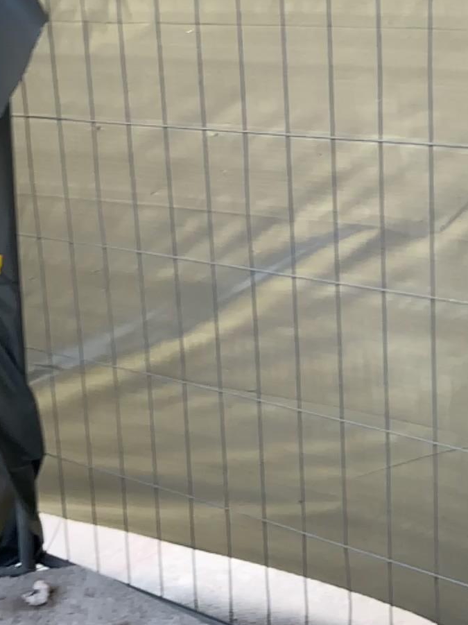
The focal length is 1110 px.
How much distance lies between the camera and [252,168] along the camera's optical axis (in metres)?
2.72

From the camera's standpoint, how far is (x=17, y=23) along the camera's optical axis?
2.45 meters

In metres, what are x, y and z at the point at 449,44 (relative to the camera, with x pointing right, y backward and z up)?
(0.44, -2.22, 0.55)

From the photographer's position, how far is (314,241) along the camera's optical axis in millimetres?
2690

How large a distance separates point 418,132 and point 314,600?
51.0 inches

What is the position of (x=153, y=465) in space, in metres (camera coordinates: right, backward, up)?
(-0.22, -3.15, -0.43)

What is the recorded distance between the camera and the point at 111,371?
123 inches

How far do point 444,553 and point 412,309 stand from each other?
629mm

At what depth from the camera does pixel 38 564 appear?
2880 mm

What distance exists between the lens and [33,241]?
10.3 feet

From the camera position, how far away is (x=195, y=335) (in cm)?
297

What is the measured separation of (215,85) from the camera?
2.67 m

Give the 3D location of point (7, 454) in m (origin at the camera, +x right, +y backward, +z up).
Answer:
(-0.58, -2.90, -0.36)

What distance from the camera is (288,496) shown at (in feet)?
9.82
